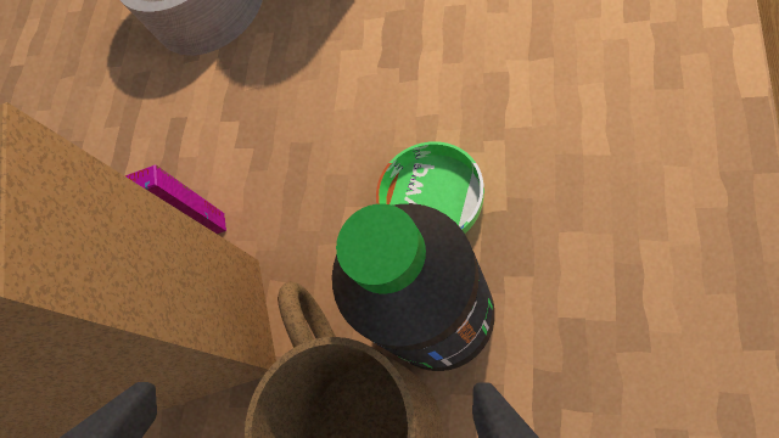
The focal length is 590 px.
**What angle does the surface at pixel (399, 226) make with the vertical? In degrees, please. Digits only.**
90

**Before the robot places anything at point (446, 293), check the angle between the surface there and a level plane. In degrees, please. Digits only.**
55

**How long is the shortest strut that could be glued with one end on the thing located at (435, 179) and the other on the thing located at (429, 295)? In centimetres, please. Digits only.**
0.6

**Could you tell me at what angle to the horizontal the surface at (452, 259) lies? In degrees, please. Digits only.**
55

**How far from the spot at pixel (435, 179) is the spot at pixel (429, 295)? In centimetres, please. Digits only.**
13.3

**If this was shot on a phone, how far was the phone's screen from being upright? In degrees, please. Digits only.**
64

